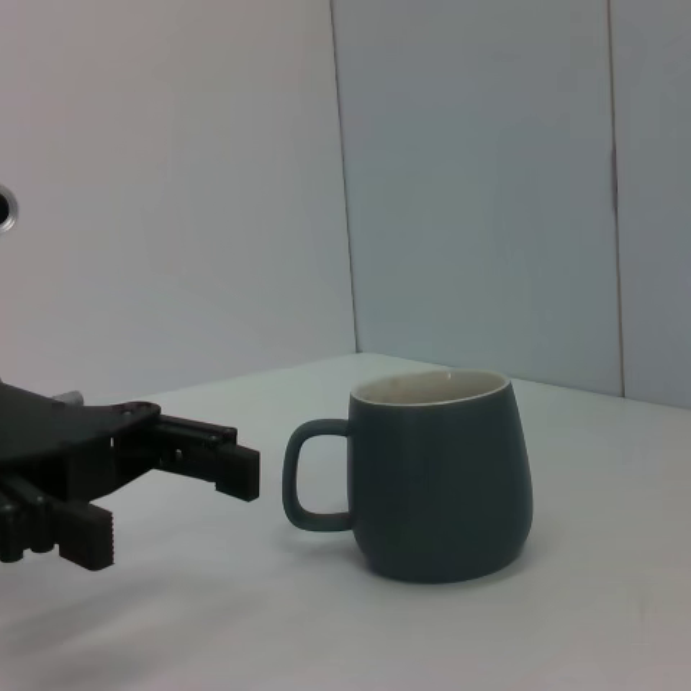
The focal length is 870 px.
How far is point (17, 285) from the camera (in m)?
0.779
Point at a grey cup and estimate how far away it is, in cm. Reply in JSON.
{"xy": [438, 467], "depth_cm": 40.8}
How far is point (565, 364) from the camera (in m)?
0.754
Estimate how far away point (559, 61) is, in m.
0.700
